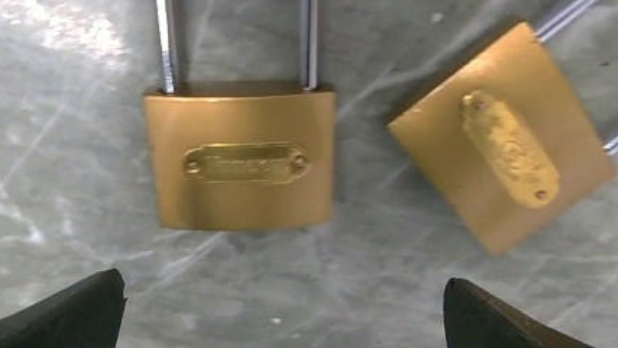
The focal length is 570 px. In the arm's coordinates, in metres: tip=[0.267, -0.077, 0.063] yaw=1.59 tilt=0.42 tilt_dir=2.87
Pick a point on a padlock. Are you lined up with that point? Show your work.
Padlock: pixel (501, 135)
Where the gripper would land: (272, 218)
Offset right in the image ≈ 0.072 m
Offset up in the image ≈ 0.028 m
Image right, in the arm's axes = (cos(yaw), sin(yaw)) = (cos(1.59), sin(1.59)) = (-0.019, 1.000)
Image up, in the arm's axes = (-sin(yaw), cos(yaw)) = (-1.000, -0.019)
Move = offset right × image right + offset up × image up = 0.072 × (-0.019, 1.000) + 0.028 × (-1.000, -0.019) = (-0.029, 0.071) m
New position = tip + move = (0.267, -0.077) + (-0.029, 0.071) = (0.238, -0.006) m
Distance to move = √((-0.029)² + 0.071²) = 0.077 m
Lined up (within 0.02 m)? 0.077 ≥ 0.02, so no
